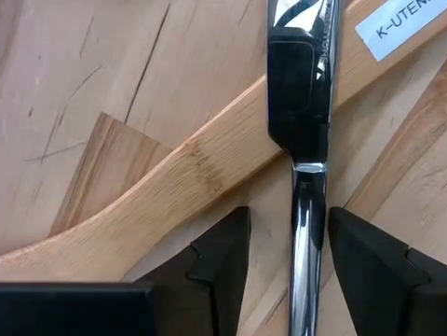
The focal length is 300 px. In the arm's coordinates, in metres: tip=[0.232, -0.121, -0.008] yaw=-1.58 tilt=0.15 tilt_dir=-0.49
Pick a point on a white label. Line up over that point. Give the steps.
White label: pixel (405, 22)
Where the gripper would land: (287, 224)
Gap right in the picture: about 0.031 m
Gap up in the picture: about 0.065 m
Picture right, in the arm's axes = (cos(yaw), sin(yaw)) = (cos(-1.58), sin(-1.58)) = (-0.009, -1.000)
Picture up, in the arm's axes = (-sin(yaw), cos(yaw)) = (1.000, -0.009)
Move = gap right * picture right + gap up * picture up = 0.031 * (-0.009, -1.000) + 0.065 * (1.000, -0.009) = (0.065, -0.032) m
New position = tip + move = (0.232, -0.121) + (0.065, -0.032) = (0.297, -0.153) m
Length of the move = sqrt(0.065^2 + (-0.032)^2) = 0.072 m
Lined up before moving (within 0.02 m)? 0.072 >= 0.02, so no
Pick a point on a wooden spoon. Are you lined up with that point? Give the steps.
Wooden spoon: pixel (193, 177)
Where the gripper would land: (287, 224)
Gap right in the picture: about -0.032 m
Gap up in the picture: about 0.019 m
Picture right, in the arm's axes = (cos(yaw), sin(yaw)) = (cos(-1.58), sin(-1.58)) = (-0.009, -1.000)
Picture up, in the arm's axes = (-sin(yaw), cos(yaw)) = (1.000, -0.009)
Move = gap right * picture right + gap up * picture up = -0.032 * (-0.009, -1.000) + 0.019 * (1.000, -0.009) = (0.019, 0.032) m
New position = tip + move = (0.232, -0.121) + (0.019, 0.032) = (0.251, -0.089) m
Length of the move = sqrt(0.019^2 + 0.032^2) = 0.037 m
Lined up (within 0.02 m)? 0.037 >= 0.02, so no
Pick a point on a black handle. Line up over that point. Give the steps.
Black handle: pixel (300, 103)
Where the gripper would land: (287, 224)
Gap right in the picture: about 0.002 m
Gap up in the picture: about 0.043 m
Picture right, in the arm's axes = (cos(yaw), sin(yaw)) = (cos(-1.58), sin(-1.58)) = (-0.009, -1.000)
Picture up, in the arm's axes = (-sin(yaw), cos(yaw)) = (1.000, -0.009)
Move = gap right * picture right + gap up * picture up = 0.002 * (-0.009, -1.000) + 0.043 * (1.000, -0.009) = (0.043, -0.002) m
New position = tip + move = (0.232, -0.121) + (0.043, -0.002) = (0.275, -0.123) m
Length of the move = sqrt(0.043^2 + (-0.002)^2) = 0.043 m
Lined up before moving (within 0.02 m)? 0.043 >= 0.02, so no
